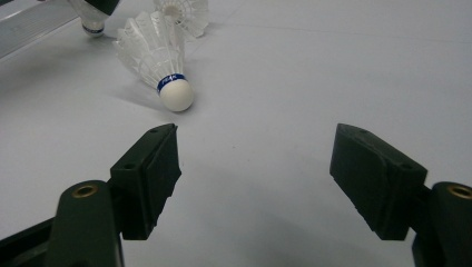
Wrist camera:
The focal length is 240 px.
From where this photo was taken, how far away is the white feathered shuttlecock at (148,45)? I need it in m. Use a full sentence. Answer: From where the picture was taken, the white feathered shuttlecock at (148,45) is about 0.190 m away.
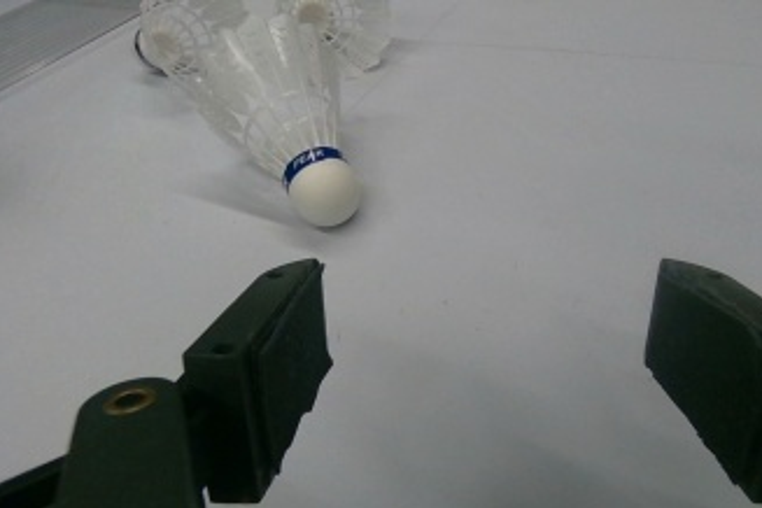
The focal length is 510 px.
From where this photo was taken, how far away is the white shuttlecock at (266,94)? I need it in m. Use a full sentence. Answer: From where the picture was taken, the white shuttlecock at (266,94) is about 0.187 m away.
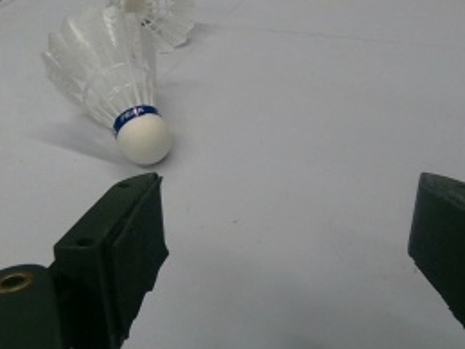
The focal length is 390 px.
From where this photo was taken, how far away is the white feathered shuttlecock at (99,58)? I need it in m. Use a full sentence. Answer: From where the picture was taken, the white feathered shuttlecock at (99,58) is about 0.193 m away.
